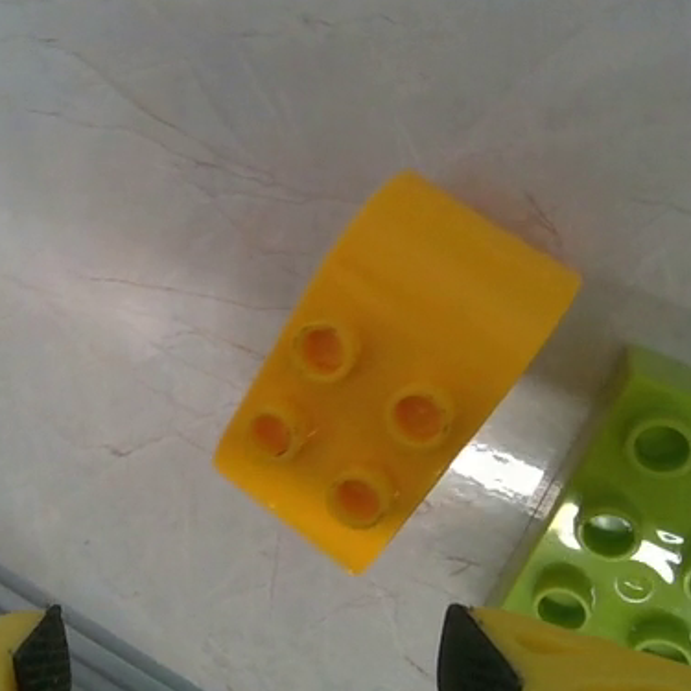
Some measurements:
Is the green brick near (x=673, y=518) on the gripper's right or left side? Right
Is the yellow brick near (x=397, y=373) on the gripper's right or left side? Right
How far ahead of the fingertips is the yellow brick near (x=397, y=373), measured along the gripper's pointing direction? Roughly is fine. Approx. 1 inch
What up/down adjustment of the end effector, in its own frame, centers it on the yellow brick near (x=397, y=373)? 2.8 centimeters up
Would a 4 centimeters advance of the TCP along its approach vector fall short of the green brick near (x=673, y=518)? No
